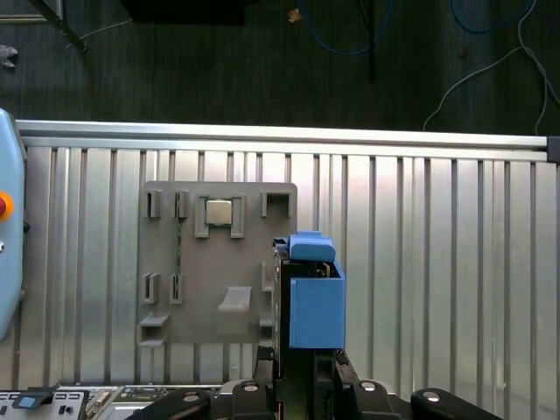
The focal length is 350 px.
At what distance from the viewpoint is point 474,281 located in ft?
1.60

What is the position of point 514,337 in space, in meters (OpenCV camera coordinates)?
(0.336, 0.176, 0.489)

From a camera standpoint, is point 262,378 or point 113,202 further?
point 113,202

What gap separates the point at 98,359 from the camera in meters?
0.46

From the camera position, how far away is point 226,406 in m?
0.11

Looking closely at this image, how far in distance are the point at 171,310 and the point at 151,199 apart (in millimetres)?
148

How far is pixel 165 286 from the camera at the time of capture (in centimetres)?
45.7

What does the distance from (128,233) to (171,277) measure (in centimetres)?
8.9

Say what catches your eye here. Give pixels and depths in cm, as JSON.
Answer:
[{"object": "disk", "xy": [315, 309], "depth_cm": 12.4}, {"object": "grey fixture plate", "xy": [219, 272], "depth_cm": 46.3}]

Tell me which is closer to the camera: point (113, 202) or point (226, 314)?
point (226, 314)

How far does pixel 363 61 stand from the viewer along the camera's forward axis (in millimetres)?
1321

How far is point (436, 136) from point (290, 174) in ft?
0.71

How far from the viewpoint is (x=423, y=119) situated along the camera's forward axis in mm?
1325

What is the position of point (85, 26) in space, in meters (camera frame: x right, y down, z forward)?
(-0.737, -0.708, 1.294)

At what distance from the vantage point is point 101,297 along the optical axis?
18.12 inches

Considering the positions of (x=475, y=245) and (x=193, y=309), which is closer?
(x=193, y=309)

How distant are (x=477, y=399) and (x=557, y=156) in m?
0.37

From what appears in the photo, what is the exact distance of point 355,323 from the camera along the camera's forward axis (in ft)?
1.57
